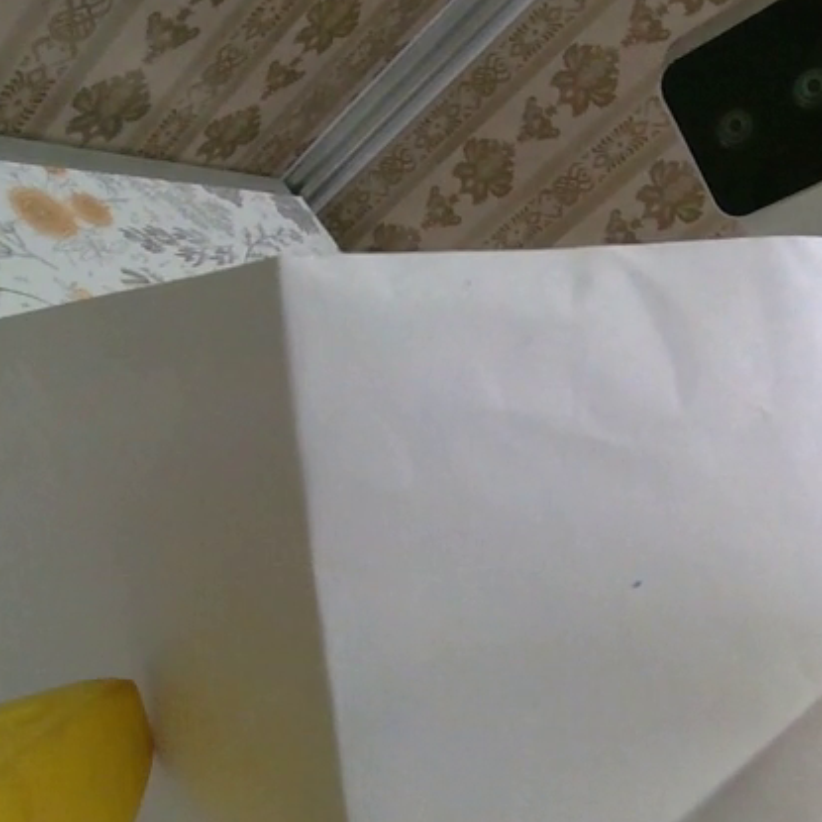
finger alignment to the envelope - Right by 1 mm; up by 19 mm
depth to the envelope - 87 mm
